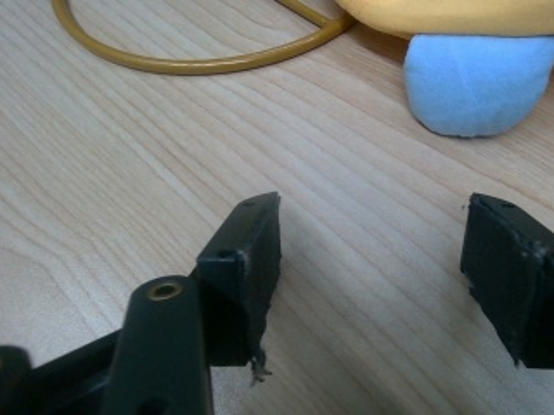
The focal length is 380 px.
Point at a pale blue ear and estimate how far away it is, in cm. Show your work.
Location: (476, 76)
Edges: (405, 85), (546, 85)
Apparent size = 546 - 405 = 141 px
Real size: about 4.4 cm
Distance from the camera = focal length * real size / apparent size = 380 * 4.4 / 141 = 11.9 cm
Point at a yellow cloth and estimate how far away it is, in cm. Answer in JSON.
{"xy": [502, 18], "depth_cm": 11.1}
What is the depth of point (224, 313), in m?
0.07
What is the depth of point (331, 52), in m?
0.16
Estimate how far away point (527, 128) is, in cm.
13.6
